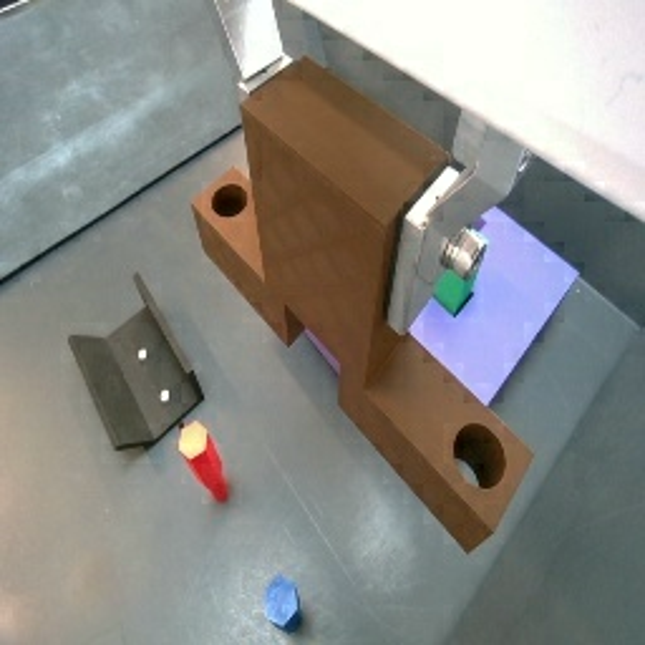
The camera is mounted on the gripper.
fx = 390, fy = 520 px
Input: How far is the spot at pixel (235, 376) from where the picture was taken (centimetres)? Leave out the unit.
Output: 42.4
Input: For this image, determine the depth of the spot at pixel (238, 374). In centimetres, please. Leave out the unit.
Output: 42.5
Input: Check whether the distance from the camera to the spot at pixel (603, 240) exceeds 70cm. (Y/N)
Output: N
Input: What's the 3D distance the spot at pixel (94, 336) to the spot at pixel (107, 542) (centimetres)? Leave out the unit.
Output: 16.6
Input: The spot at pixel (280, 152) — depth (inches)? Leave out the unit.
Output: 4.8
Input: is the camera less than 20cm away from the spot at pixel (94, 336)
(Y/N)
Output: N
